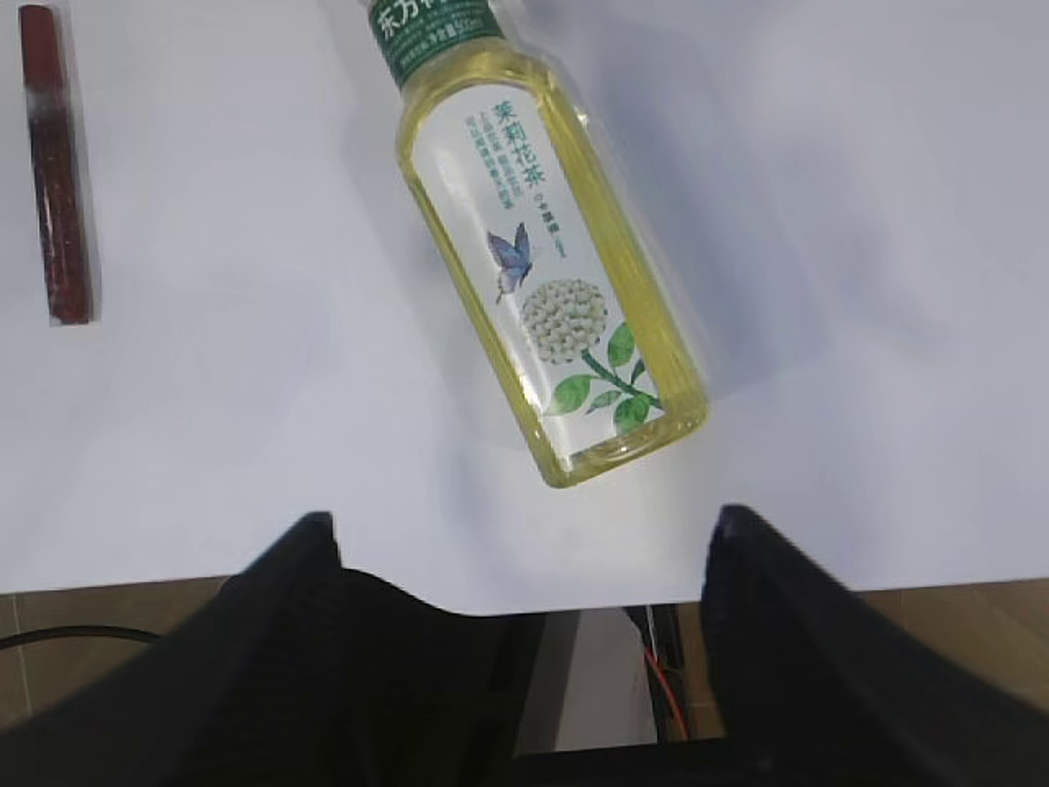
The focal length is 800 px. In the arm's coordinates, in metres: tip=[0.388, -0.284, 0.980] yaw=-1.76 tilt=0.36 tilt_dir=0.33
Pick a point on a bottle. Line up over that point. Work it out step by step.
Bottle: at (536, 238)
Spot straight below the gripper: (587, 397)
Gap right in the picture ≈ -0.015 m
Gap up in the picture ≈ 0.048 m
Picture right, in the arm's axes = (cos(yaw), sin(yaw)) = (cos(-1.76), sin(-1.76)) = (-0.188, -0.982)
Picture up, in the arm's axes = (-sin(yaw), cos(yaw)) = (0.982, -0.188)
Move = gap right * picture right + gap up * picture up = -0.015 * (-0.188, -0.982) + 0.048 * (0.982, -0.188) = (0.050, 0.006) m
Goal = tip + move = (0.388, -0.284) + (0.050, 0.006) = (0.438, -0.278) m
Distance to move = sqrt(0.050^2 + 0.006^2) = 0.050 m
Lined up to begin with (within 0.02 m)? 0.050 >= 0.02, so no
